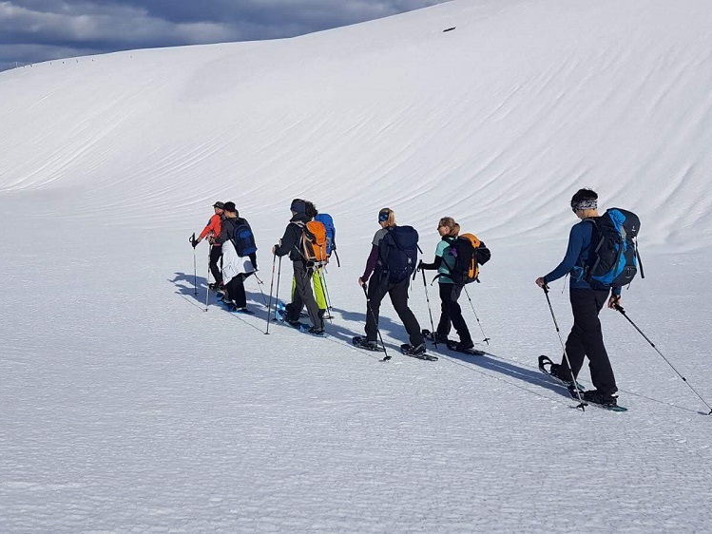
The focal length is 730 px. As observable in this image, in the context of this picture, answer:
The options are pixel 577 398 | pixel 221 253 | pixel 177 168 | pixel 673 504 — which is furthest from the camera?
pixel 177 168

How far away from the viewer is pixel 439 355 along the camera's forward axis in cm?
757

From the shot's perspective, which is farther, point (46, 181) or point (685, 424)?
point (46, 181)

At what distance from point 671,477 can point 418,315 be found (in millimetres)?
5472

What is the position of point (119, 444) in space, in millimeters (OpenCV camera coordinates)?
(-1540, 1155, 4811)

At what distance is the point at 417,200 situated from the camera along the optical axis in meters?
23.5

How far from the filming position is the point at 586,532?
3.69 m

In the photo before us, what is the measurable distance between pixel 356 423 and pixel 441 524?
5.17 ft

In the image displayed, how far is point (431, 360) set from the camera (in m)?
7.29

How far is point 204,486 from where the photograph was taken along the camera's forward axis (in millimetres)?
4157

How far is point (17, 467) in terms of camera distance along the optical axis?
4406 millimetres

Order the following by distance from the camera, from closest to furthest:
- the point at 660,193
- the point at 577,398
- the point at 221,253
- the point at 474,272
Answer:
the point at 577,398 → the point at 474,272 → the point at 221,253 → the point at 660,193

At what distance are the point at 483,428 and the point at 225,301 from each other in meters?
5.76

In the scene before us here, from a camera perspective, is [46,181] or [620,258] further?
[46,181]

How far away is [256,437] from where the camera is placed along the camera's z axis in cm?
495

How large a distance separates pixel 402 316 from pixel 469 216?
1425 cm

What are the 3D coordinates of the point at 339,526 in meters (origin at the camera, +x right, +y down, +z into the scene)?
(-0.08, 1.32, 3.72)

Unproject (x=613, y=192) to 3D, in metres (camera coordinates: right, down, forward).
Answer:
(7.50, -2.17, 21.24)

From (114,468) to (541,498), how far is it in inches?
98.1

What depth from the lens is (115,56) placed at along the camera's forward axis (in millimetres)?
51703

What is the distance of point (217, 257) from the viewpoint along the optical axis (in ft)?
34.5

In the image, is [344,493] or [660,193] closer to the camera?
[344,493]

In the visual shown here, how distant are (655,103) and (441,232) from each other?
1959cm
